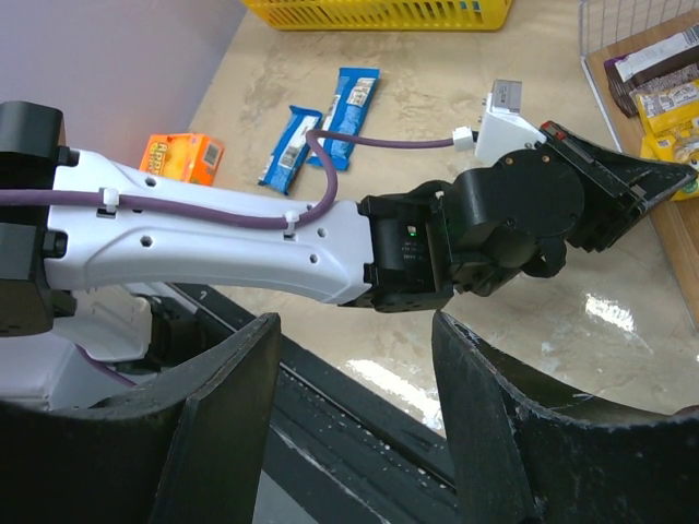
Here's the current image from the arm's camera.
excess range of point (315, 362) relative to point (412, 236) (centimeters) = 21.1
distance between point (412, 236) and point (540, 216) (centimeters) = 8.7
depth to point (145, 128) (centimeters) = 71.3
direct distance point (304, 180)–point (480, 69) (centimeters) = 25.9
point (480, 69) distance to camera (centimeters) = 50.1
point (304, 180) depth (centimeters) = 58.5
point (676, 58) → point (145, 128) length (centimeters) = 72.3
